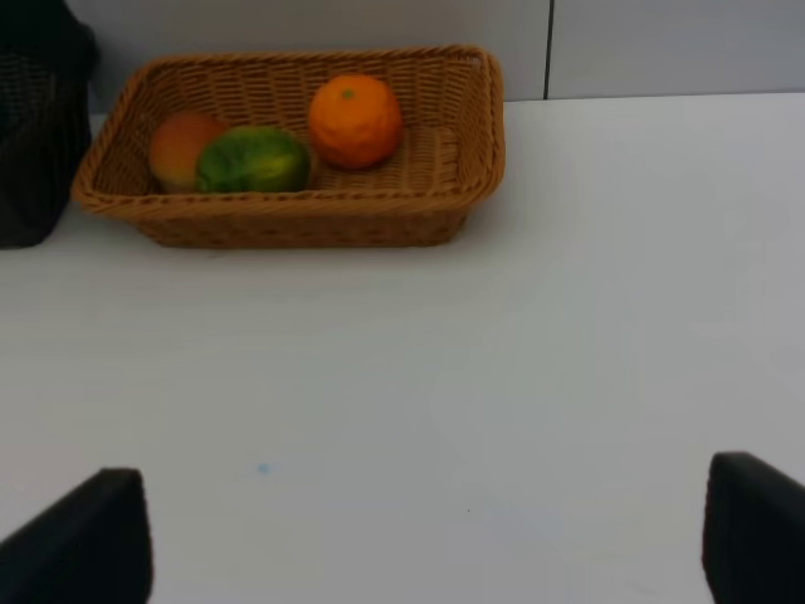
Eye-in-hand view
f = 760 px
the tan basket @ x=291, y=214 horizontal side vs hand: Left
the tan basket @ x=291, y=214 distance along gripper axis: 384 mm
